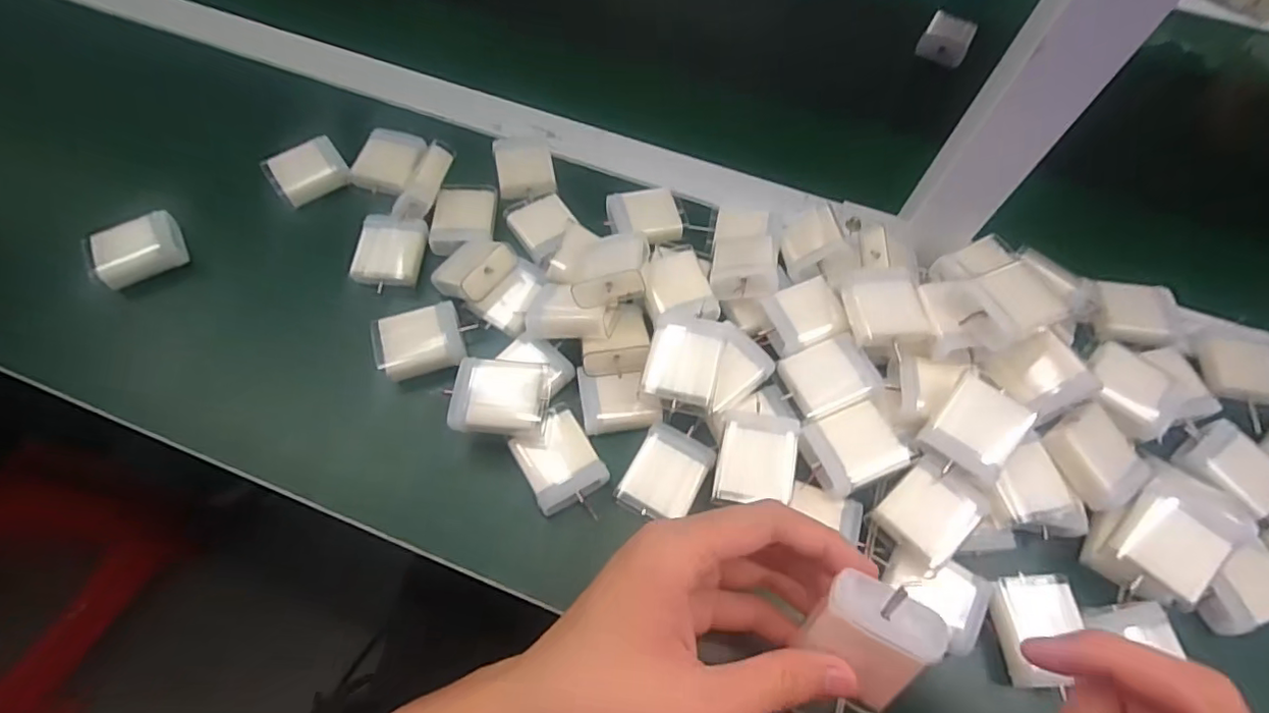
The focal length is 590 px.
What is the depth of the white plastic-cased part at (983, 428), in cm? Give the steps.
Edge pixels: (942, 406), (1012, 453)
Actual size ≈ 4.5 cm
Size in the image = √((1012 - 942)² + (453 - 406)²) = 84 px
Depth = focal length × actual size / size in the image = 590 × 4.5 / 84 = 31.6 cm
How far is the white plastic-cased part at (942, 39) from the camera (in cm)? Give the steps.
Edge pixels: (955, 16), (936, 63)
Actual size ≈ 4.7 cm
Size in the image = √((955 - 936)² + (63 - 16)²) = 51 px
Depth = focal length × actual size / size in the image = 590 × 4.7 / 51 = 54.4 cm
